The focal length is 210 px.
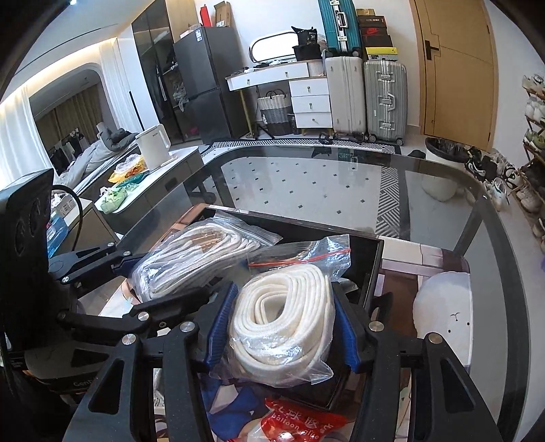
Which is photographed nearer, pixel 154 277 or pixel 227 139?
pixel 154 277

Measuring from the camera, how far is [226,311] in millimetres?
94

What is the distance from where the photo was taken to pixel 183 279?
12.5 cm

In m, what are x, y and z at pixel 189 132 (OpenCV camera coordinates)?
(-1.243, -1.376, 2.327)

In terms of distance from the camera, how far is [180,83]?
182.2 cm

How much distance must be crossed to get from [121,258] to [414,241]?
0.310m

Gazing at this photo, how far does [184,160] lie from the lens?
94.1 centimetres

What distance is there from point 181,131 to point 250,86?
1.316m

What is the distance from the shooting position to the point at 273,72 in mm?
1430

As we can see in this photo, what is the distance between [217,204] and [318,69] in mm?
1688

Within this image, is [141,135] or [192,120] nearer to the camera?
[141,135]

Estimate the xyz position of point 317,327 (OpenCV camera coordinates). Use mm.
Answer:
(14, 38, 80)

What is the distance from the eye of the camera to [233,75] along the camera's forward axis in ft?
5.163

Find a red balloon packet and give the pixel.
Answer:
[300, 425]

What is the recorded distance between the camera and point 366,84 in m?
1.224

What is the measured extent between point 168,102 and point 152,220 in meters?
2.722

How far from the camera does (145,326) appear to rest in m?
0.089
